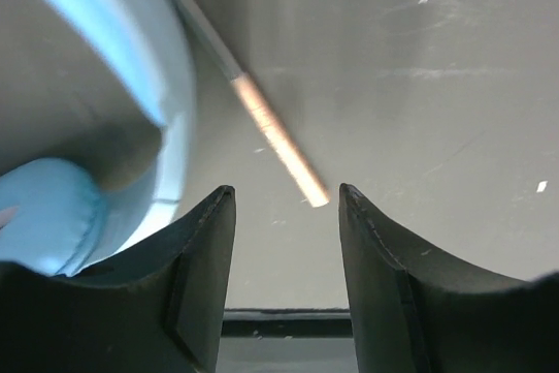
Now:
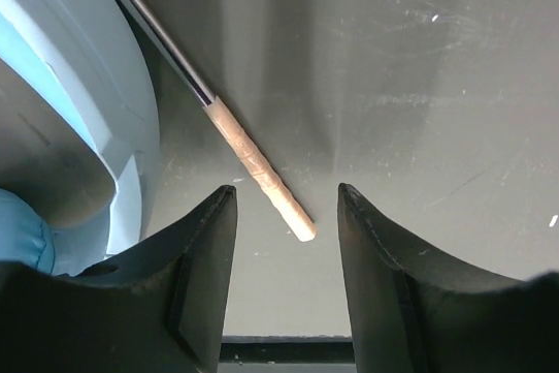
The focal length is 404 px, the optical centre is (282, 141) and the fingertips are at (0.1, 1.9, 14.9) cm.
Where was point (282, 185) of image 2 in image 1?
[298, 153]
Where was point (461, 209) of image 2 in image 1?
[458, 175]
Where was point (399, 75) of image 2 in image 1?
[398, 51]
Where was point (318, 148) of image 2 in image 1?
[331, 118]
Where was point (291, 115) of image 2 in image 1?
[307, 87]
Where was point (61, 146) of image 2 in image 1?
[110, 119]
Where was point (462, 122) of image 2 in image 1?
[454, 93]
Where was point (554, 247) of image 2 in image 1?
[544, 213]
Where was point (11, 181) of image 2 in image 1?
[67, 152]
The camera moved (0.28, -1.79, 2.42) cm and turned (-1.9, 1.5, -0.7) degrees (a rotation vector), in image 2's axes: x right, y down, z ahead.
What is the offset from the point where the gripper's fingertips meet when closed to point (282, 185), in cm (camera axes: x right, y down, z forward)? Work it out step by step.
Match in image 1: (298, 153)
Lens distortion: small
Corrected for the turn = (298, 153) rotated by (1.9, -1.5, 0.7) degrees = (287, 140)
Disparity in y = 140 - 185 = -45 px
Pixels from centre = 140 - 141 = -1 px
Depth = (focal length * move down - pixels from centre * move ahead) / disparity = (404 * (-1.79) - (-1) * 2.42) / (-45) = (-723.16 - (-2.42)) / (-45) = -720.74 / (-45) = 16.0 cm
Right of the camera = (x - centre x) * depth / focal length = (282 - 282) * 16.0 / 404 = 0.0 cm
Down from the camera = (y - centre y) * depth / focal length = (185 - 141) * 16.0 / 404 = 1.7 cm
From the fingertips = (right, down, depth) - fingertips = (0.0, 1.7, 16.0) - (0.1, 1.9, 14.9) = (-0.1, -0.2, 1.1) cm
Between the fingers? maybe
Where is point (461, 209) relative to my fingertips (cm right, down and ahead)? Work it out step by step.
Match in image 1: (458, 175)
Lens distortion: small
Corrected for the turn = (458, 175) rotated by (1.9, -1.5, 0.7) degrees = (445, 163)
Disparity in y = 163 - 209 = -46 px
Pixels from centre = 163 - 141 = 22 px
Depth = (focal length * move down - pixels from centre * move ahead) / disparity = (404 * (-1.79) - 22 * 2.42) / (-46) = (-723.16 - 53.24) / (-46) = -776.4 / (-46) = 16.9 cm
Right of the camera = (x - centre x) * depth / focal length = (461 - 282) * 16.9 / 404 = 7.5 cm
Down from the camera = (y - centre y) * depth / focal length = (209 - 141) * 16.9 / 404 = 2.8 cm
From the fingertips = (right, down, depth) - fingertips = (7.5, 2.8, 16.9) - (0.1, 1.9, 14.9) = (7.4, 0.9, 2.0) cm
Between the fingers? no
